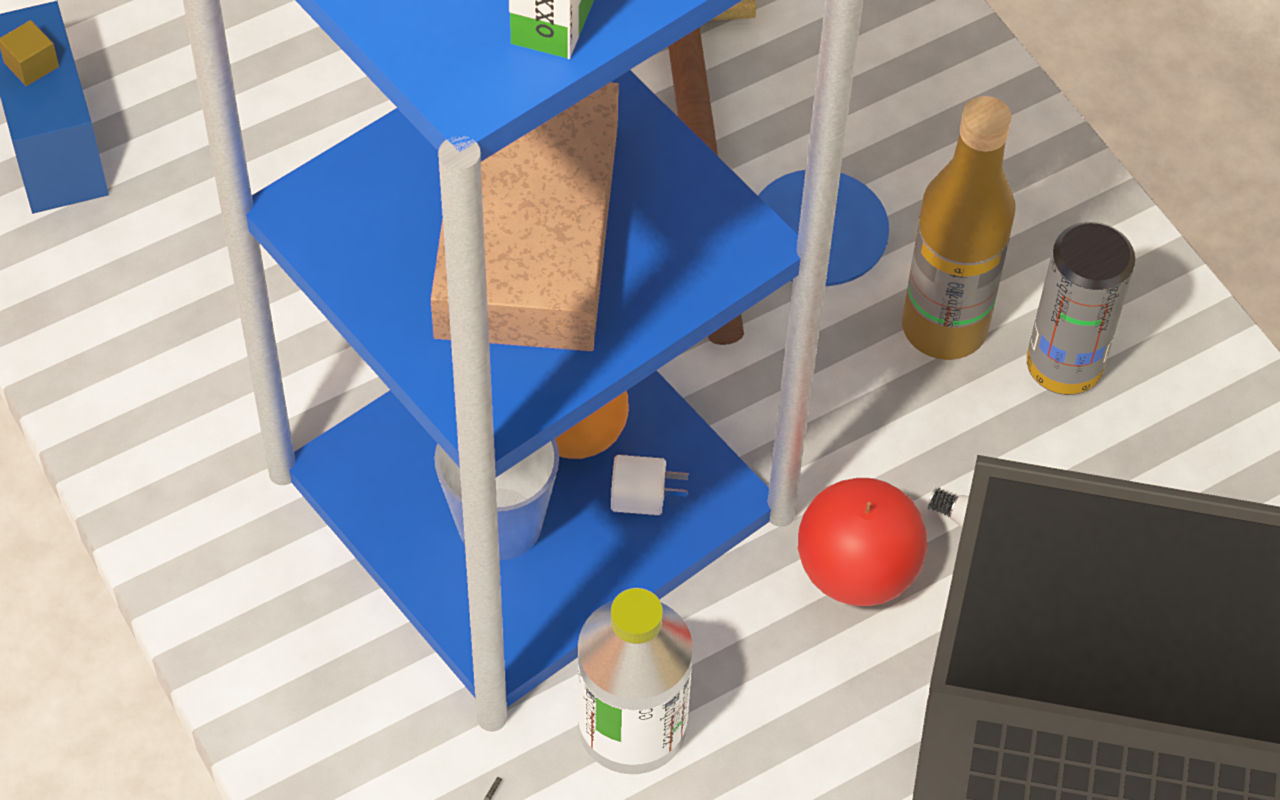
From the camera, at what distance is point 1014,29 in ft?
10.72

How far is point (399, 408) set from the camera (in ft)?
6.11

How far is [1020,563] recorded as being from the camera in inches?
65.91

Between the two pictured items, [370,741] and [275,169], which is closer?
[370,741]

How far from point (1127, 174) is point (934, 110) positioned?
0.478 ft

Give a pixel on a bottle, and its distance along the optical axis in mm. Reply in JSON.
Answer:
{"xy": [634, 683], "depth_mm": 1648}

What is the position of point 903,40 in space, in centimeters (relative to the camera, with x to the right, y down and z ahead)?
(19.4, -26.4, 205.9)

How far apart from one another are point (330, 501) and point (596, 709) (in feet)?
0.83

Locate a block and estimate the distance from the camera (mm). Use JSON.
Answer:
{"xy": [28, 53], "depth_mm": 1895}

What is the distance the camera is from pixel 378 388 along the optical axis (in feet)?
6.20

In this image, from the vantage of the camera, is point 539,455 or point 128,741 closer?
point 539,455

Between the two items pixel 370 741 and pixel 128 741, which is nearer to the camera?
pixel 370 741

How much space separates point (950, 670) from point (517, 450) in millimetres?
374

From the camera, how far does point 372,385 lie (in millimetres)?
1890

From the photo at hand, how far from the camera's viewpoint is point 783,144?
2006 mm

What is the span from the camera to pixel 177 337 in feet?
6.26

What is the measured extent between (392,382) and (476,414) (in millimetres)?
118

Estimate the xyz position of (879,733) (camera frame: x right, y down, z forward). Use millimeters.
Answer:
(150, 209, 1759)

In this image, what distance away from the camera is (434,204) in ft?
5.25
